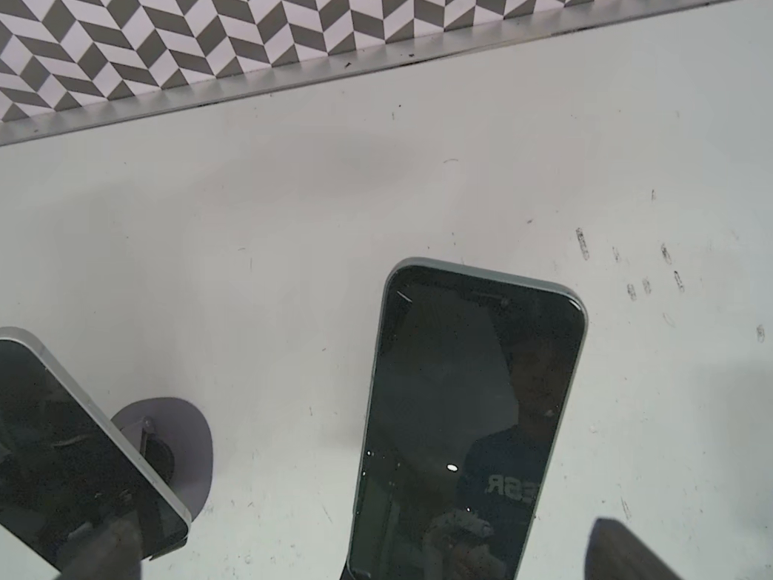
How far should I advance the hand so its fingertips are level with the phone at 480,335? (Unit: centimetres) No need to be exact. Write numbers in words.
Nine centimetres.

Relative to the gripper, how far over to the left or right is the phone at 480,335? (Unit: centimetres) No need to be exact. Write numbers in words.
Right five centimetres.

